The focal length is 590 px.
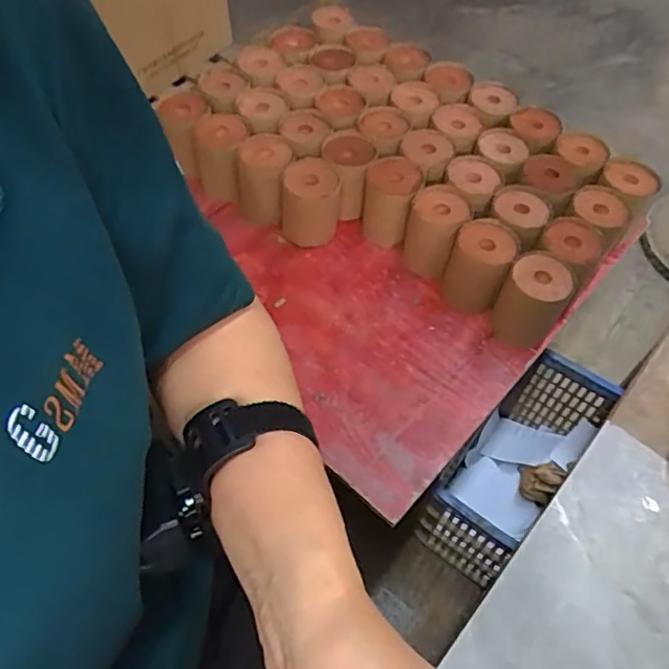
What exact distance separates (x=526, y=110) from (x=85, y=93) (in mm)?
869

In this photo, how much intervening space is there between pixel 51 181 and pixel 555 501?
1.329 ft

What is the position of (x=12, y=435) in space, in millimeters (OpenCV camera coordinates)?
(-105, 33, 191)

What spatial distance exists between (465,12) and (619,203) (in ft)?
5.333

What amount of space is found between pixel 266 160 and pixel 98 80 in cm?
66.3

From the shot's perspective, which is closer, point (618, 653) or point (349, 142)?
point (618, 653)

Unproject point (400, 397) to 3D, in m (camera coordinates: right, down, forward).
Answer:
(0.087, 0.084, 0.778)

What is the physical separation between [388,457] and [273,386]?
0.433m

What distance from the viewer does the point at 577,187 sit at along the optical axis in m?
0.863

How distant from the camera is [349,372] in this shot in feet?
2.593

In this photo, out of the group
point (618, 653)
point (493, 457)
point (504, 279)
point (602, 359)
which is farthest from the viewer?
point (602, 359)

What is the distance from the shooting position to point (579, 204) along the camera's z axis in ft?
2.790

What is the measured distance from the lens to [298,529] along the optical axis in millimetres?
261

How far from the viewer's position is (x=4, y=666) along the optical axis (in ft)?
0.675

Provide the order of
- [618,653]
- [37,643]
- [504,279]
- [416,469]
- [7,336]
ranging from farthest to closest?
1. [504,279]
2. [416,469]
3. [618,653]
4. [37,643]
5. [7,336]

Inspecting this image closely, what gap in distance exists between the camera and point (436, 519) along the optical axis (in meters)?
0.969

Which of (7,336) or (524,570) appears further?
(524,570)

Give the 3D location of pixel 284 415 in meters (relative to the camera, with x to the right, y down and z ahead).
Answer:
(-0.027, 0.043, 0.312)

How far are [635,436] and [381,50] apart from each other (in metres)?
0.803

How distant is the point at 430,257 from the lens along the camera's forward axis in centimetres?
88.3

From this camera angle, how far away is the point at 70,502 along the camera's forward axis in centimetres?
21.4

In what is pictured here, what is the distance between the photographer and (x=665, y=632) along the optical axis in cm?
40.0

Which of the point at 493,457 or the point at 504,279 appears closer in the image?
the point at 504,279
